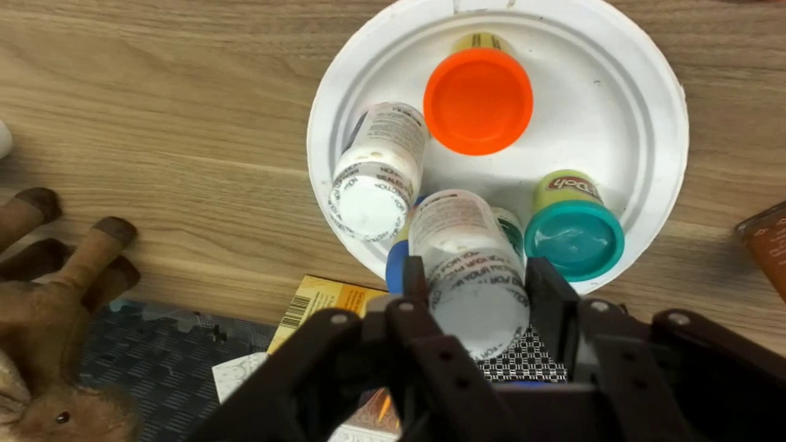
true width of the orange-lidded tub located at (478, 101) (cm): 5.1
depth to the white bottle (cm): 21.8
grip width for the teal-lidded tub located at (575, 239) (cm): 4.7
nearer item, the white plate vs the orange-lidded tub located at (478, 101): orange-lidded tub
